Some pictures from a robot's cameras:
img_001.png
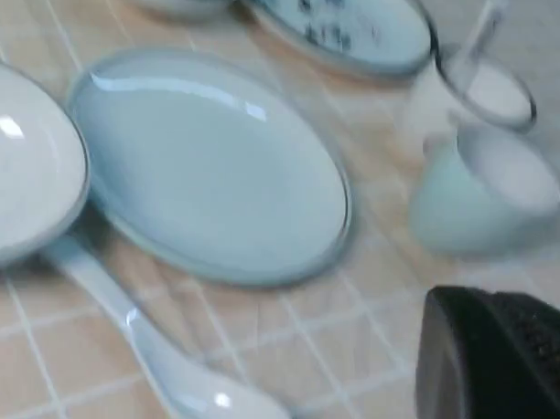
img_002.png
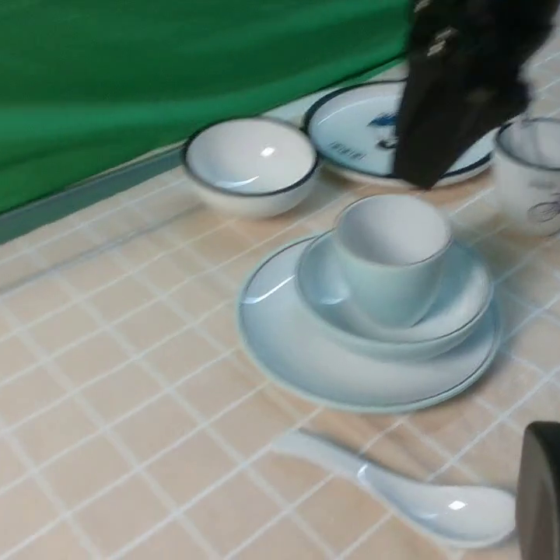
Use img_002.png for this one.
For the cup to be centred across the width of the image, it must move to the left.
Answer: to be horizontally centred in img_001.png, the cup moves left.
